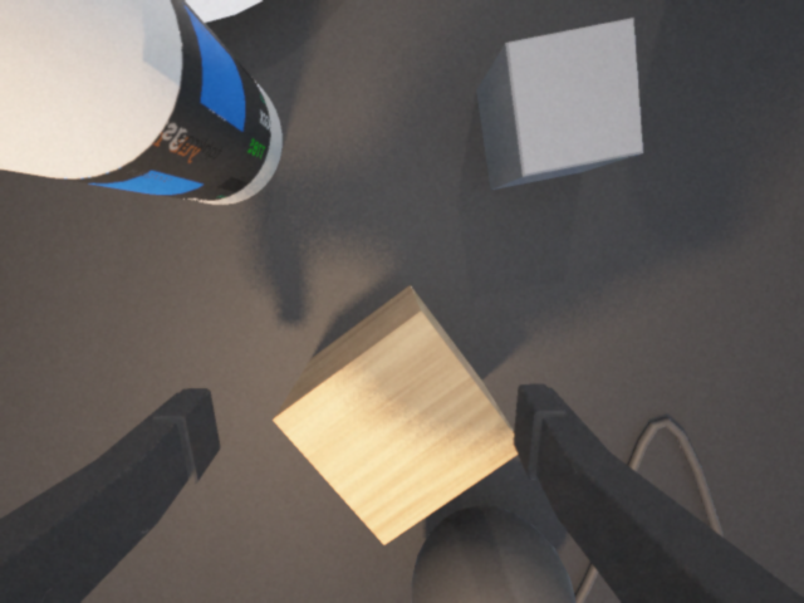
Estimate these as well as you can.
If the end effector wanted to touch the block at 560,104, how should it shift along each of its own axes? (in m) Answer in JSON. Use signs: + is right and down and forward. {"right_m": 0.061, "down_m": -0.088, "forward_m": 0.036}
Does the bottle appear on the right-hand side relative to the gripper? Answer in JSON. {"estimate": false}
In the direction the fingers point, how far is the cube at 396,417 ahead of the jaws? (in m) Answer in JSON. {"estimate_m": 0.007}
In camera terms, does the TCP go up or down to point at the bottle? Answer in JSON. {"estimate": "up"}
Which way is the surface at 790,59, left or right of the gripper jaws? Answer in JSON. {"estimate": "right"}
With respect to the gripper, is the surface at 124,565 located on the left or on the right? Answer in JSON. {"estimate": "left"}
